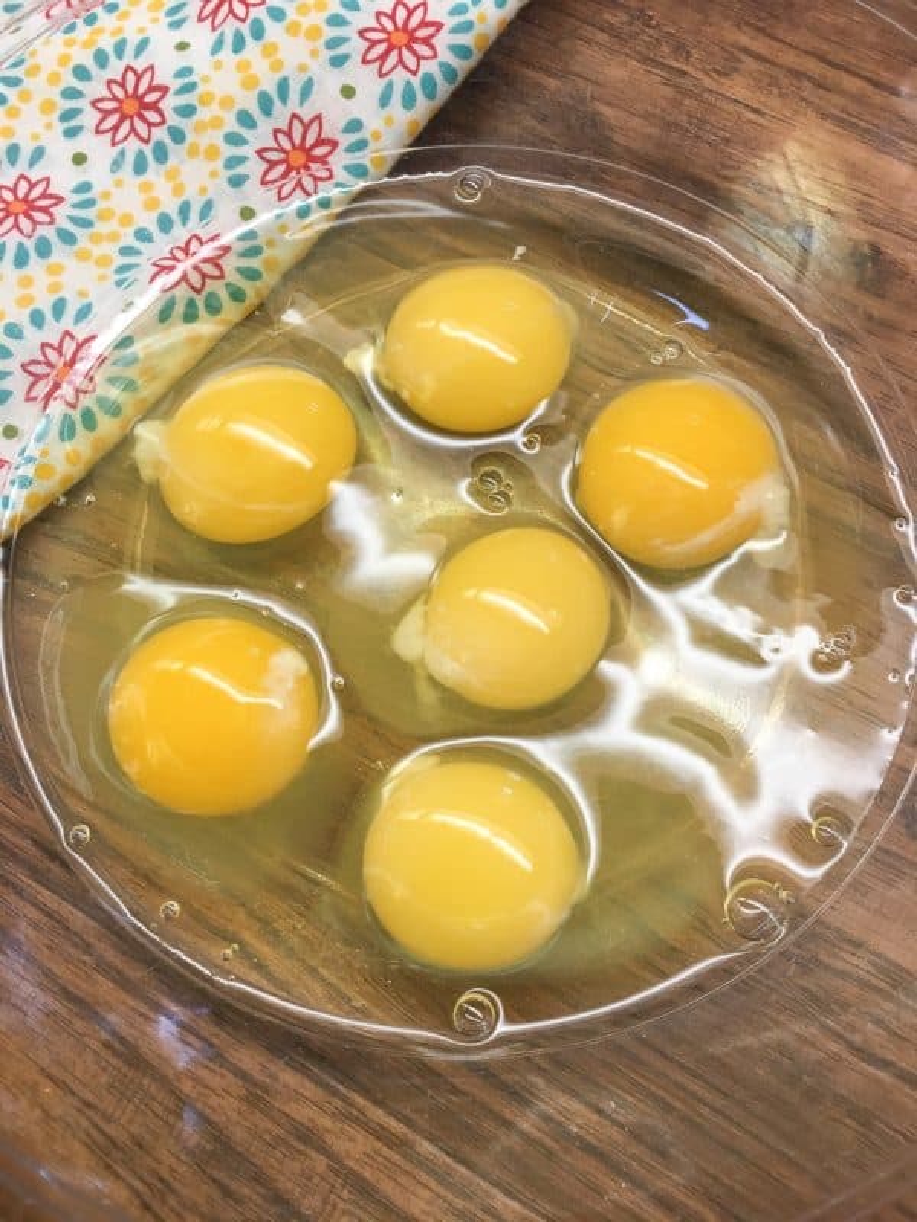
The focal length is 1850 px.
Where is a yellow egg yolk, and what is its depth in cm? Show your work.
Position in the image: (251, 452)
Edges: (159, 486), (352, 417)
Size in the image = sqrt((352 - 159)**2 + (486 - 417)**2) = 205 px
True size ~ 4.0 cm
Depth = focal length * true size / size in the image = 1850 * 4.0 / 205 = 36.1 cm
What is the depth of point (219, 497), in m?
0.36
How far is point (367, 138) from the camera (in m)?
0.38
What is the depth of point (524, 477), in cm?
38.2
